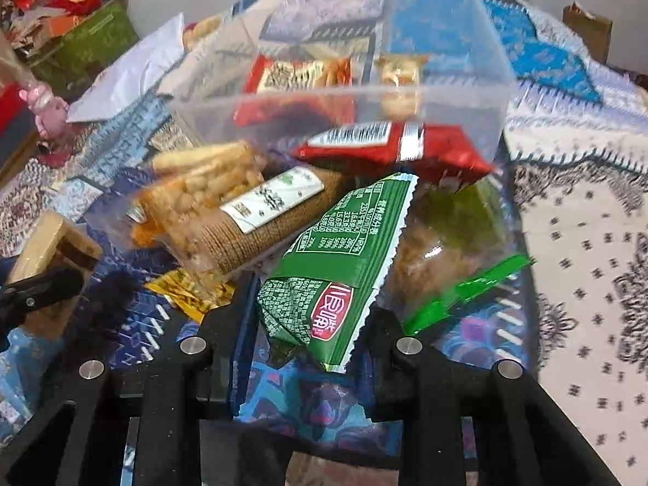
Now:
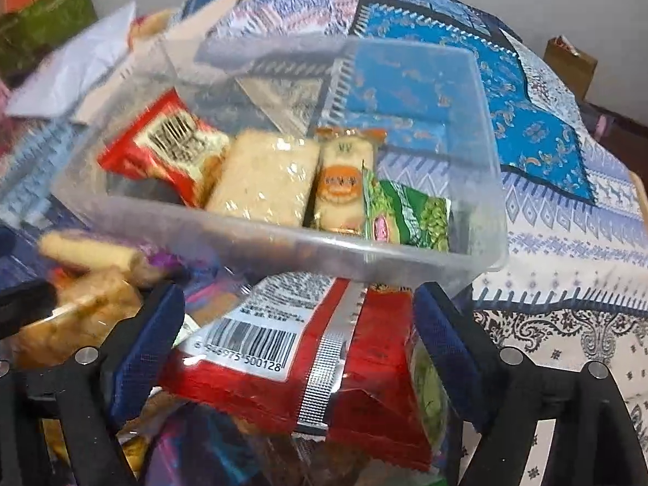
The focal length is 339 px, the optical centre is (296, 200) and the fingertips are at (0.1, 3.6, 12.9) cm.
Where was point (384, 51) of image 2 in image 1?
[415, 12]
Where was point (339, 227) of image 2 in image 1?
[401, 111]
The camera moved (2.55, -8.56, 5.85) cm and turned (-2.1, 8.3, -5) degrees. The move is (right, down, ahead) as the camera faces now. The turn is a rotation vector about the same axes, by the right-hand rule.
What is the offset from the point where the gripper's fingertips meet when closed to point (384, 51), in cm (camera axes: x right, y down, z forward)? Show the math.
In image 1: (415, 12)
Lens distortion: too large to triangulate
Depth by eye ≈ 21.9 cm
Right of the camera ≈ 6.3 cm
Down from the camera ≈ -10.6 cm
Offset = (right, down, depth) - fingertips = (6.3, -10.6, 21.9) - (0.1, 3.6, 12.9) = (6.2, -14.2, 9.0) cm
Between the fingers? no
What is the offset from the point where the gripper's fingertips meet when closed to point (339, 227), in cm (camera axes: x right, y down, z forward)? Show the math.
In image 1: (401, 111)
Lens distortion: small
With the camera's turn undone = (401, 111) rotated by (2.1, -8.3, 5) degrees = (358, 108)
Parallax in y = 108 - 227 = -119 px
Pixels from centre = 108 - 200 = -92 px
Depth = (focal length × move down - pixels from centre × move ahead) / parallax = (339 × (-8.56) - (-92) × 5.85) / (-119) = (-2901.84 - (-538.2)) / (-119) = -2363.64 / (-119) = 19.9 cm
Right of the camera = (x - centre x) × depth / focal length = (339 - 296) × 19.9 / 339 = 2.5 cm
Down from the camera = (y - centre y) × depth / focal length = (227 - 200) × 19.9 / 339 = 1.6 cm
Offset = (right, down, depth) - fingertips = (2.5, 1.6, 19.9) - (0.1, 3.6, 12.9) = (2.4, -2.0, 7.0) cm
Between the fingers? no
